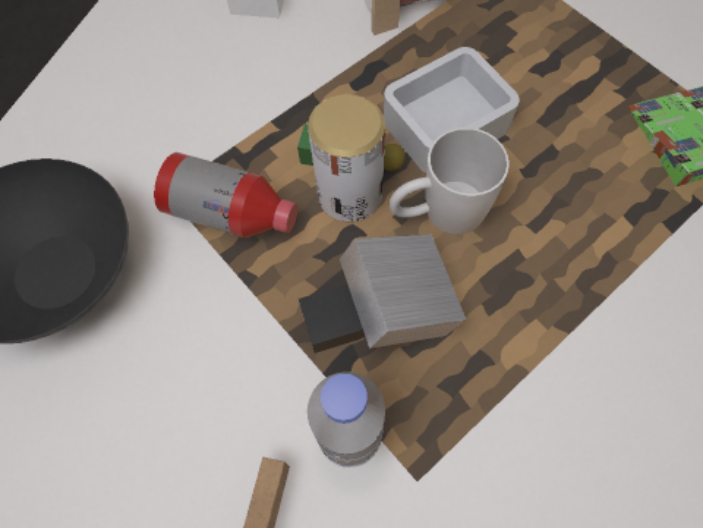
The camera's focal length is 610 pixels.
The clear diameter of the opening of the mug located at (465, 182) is 6.8 cm.
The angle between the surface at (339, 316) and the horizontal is 0°.
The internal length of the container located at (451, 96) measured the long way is 9.9 cm.
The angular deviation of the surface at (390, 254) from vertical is 64°.
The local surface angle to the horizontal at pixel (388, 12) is 90°.
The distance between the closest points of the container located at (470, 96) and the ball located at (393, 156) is 0.9 cm.
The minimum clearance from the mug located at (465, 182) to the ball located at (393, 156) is 3.7 cm.
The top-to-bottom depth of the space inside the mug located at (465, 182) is 8.0 cm.
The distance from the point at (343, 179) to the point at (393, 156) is 9.7 cm.
